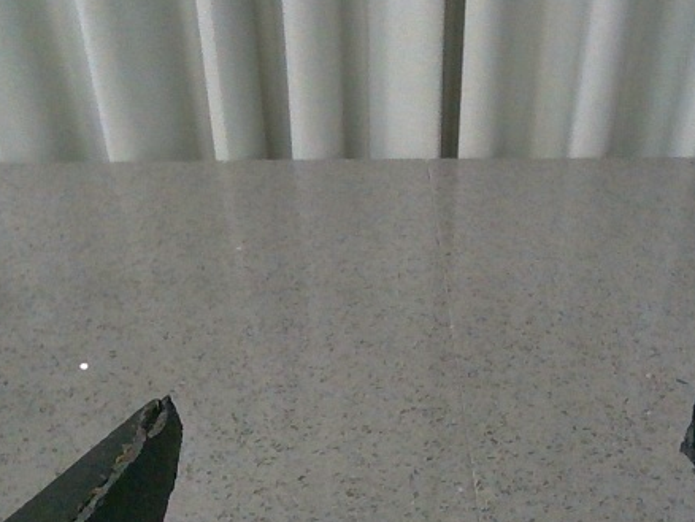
Of the two, the spot at pixel (305, 2) and the spot at pixel (257, 364), the one nearest the camera is the spot at pixel (257, 364).
From the viewpoint of this photo, the spot at pixel (671, 111) is 26 in away.
In this photo, of the spot at pixel (57, 26) and the spot at pixel (654, 397), the one closer to the camera is the spot at pixel (654, 397).
The estimated depth of the spot at pixel (678, 376) from the camera is 14 in.
The depth of the spot at pixel (254, 237) is 21 in.
The segment joining the spot at pixel (254, 237) and the spot at pixel (671, 111) has a length of 19 in.
